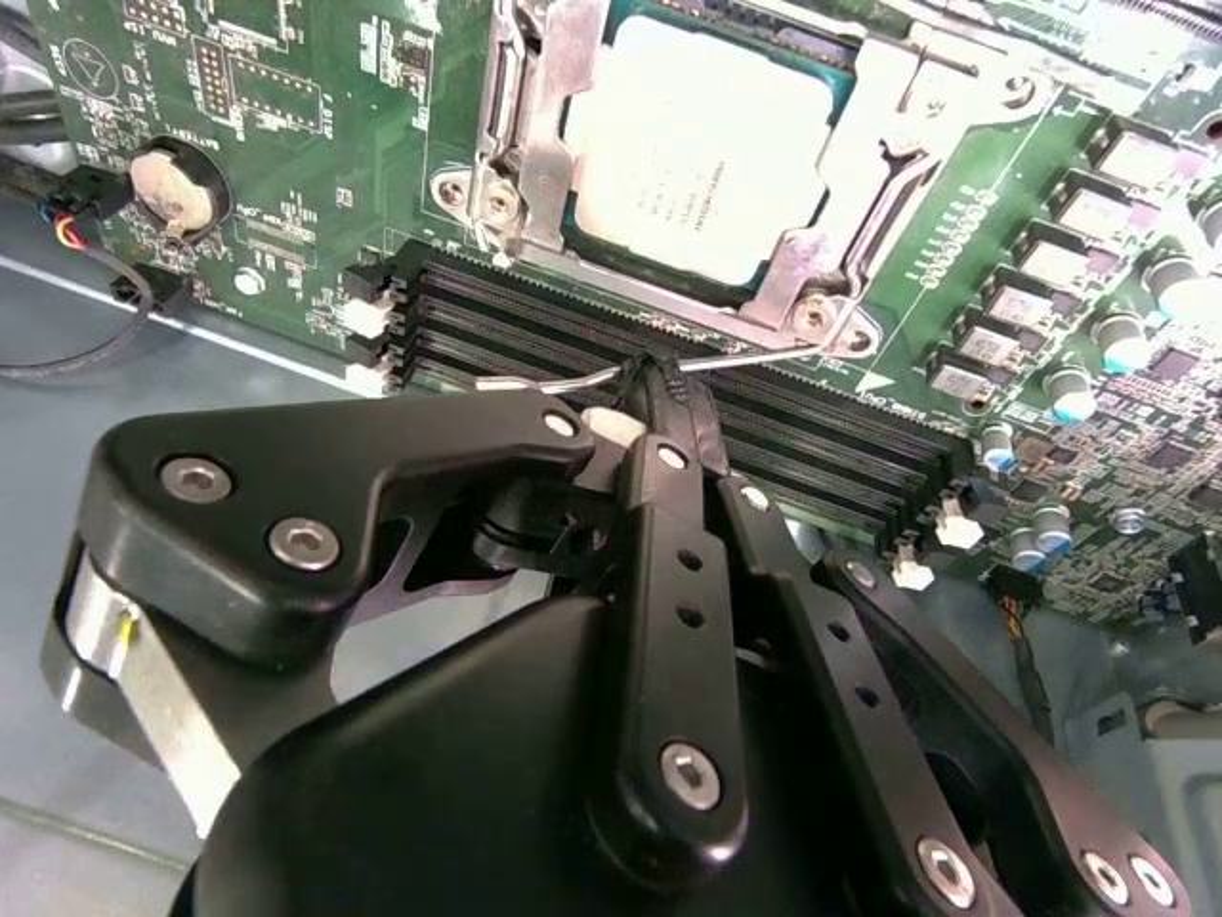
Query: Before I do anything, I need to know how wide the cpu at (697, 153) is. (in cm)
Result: The cpu at (697, 153): about 4.9 cm.
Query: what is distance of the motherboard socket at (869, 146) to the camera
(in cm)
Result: Close to 13.2 cm.
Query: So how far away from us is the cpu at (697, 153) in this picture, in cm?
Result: About 13.8 cm from the camera.
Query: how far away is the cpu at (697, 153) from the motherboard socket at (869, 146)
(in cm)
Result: The distance is about 3.0 cm.
